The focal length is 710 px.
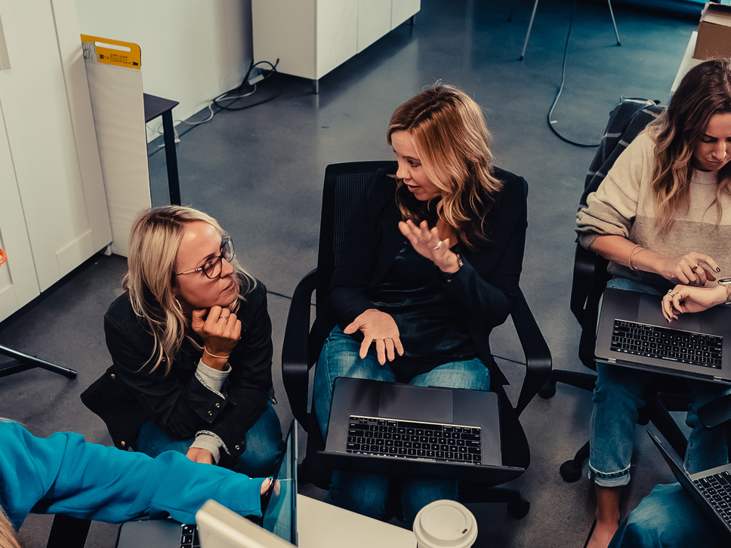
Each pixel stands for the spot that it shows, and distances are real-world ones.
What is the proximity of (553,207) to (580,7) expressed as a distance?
3.62m

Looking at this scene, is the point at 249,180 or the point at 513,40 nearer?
the point at 249,180

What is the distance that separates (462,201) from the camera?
185 cm

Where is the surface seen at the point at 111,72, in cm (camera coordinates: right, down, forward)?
(-94, -75, 267)

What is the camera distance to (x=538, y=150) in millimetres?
4105

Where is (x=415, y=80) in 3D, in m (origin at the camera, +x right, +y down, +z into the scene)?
(0.35, -1.35, 4.93)

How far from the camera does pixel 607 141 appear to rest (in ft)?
7.40

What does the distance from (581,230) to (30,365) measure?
1.89 metres

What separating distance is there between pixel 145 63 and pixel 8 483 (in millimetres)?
2995

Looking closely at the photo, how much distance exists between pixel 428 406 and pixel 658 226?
91 centimetres

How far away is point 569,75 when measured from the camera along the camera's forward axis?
5081mm

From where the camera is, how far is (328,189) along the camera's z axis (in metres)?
1.94

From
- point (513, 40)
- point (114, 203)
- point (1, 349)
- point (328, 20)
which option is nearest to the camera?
point (1, 349)

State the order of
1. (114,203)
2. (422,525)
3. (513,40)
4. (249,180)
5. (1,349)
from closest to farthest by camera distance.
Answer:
(422,525) < (1,349) < (114,203) < (249,180) < (513,40)

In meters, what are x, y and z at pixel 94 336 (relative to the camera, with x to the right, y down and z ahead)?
(-1.03, 0.24, 2.72)

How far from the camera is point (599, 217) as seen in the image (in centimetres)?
207

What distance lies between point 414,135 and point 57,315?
175cm

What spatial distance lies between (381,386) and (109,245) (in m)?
1.89

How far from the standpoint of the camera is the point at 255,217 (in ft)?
11.3

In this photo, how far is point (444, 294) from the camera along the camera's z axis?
193 centimetres

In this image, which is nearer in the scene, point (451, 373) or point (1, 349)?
point (451, 373)

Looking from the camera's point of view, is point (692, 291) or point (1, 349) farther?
point (1, 349)

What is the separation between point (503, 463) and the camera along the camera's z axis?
1.67 metres
